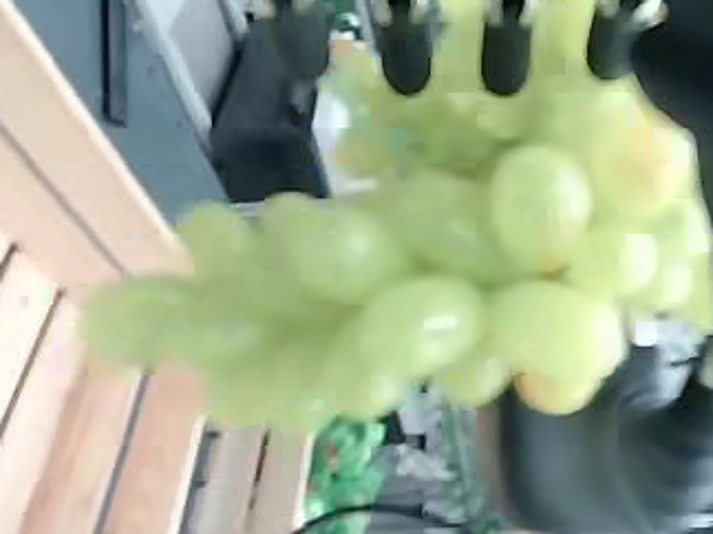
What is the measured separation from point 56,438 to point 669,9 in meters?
0.552

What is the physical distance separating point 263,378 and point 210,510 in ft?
1.954

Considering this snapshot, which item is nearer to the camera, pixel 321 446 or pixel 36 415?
pixel 36 415

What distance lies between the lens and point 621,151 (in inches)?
6.25

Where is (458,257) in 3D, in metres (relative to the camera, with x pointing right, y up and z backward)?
(0.023, 0.003, -0.156)

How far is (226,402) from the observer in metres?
0.171

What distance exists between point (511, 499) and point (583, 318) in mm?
111

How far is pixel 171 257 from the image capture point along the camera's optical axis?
53.0 centimetres

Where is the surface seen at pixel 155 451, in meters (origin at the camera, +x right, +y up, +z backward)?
(-0.142, -0.135, -0.533)

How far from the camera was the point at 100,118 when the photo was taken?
2.220 ft

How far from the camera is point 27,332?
0.524m

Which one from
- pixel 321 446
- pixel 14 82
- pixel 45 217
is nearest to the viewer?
pixel 14 82

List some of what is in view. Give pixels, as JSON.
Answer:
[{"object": "grapes", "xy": [433, 292]}]

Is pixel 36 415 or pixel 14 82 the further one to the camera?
pixel 36 415

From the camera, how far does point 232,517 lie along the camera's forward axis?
2.296 ft

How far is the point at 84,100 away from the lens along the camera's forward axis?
66.2 centimetres

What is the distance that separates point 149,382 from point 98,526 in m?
0.122

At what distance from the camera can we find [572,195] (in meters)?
0.150
